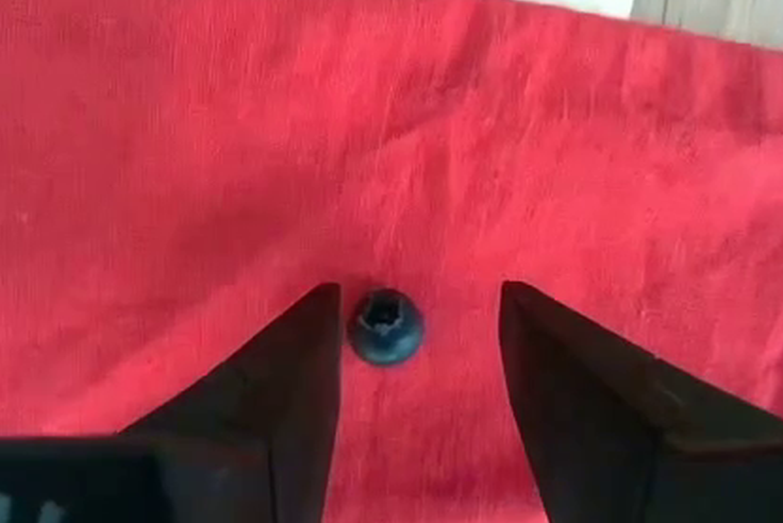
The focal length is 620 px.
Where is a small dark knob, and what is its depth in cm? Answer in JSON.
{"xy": [385, 331], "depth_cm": 11.6}
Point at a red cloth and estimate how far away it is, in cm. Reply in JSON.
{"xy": [100, 142], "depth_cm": 11.4}
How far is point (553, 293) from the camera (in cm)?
12.1
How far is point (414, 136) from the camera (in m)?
0.115
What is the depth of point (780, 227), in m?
0.119
